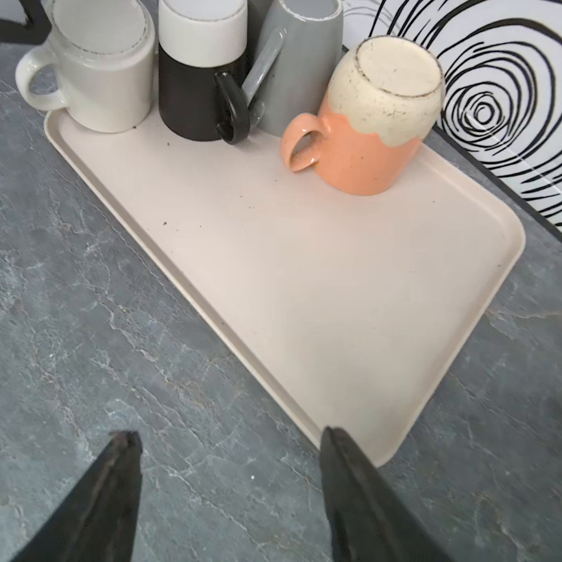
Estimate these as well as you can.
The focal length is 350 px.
Tell me if the fingertips are on the left or right side of the grey mug at 305,43 as seen in the image.

Left.

Judging by the image, which way, down or up, should the beige tray at 339,288 go to reach the orange mug at 371,118?

Up.

Would a straight-line move of 50 cm from the gripper's fingertips be enough to reach the black-and-white mug at 202,58? Return a boolean.

True

Say right or left: which way should the orange mug at 371,118 move to be centred horizontally in this photo?

Left.

In the frame, are the gripper jaws left or right of the beige tray at 339,288?

Left.

